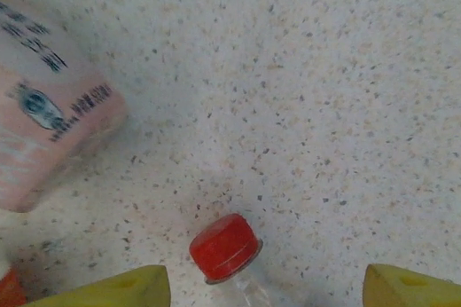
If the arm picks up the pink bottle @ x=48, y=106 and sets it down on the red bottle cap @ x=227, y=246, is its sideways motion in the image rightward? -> Yes
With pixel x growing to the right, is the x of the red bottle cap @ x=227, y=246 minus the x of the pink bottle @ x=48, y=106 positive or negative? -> Positive
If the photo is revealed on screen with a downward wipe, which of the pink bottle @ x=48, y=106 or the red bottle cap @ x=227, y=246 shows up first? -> The pink bottle
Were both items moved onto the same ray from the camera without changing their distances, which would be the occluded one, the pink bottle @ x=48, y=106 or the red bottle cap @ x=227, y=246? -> The red bottle cap
